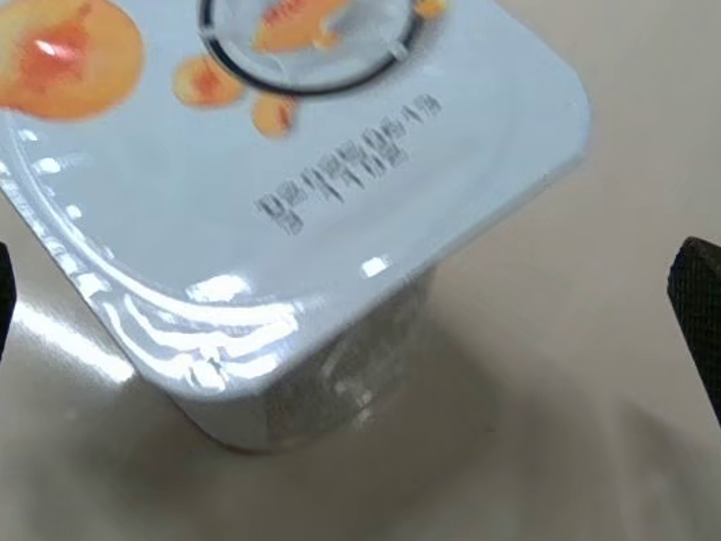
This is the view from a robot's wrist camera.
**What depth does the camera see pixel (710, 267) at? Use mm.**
122

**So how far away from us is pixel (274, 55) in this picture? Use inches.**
4.5

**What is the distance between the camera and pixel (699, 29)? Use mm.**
204

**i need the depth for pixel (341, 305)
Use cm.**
9.7

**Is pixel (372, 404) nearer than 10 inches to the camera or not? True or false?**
True.

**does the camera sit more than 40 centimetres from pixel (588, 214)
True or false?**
False.

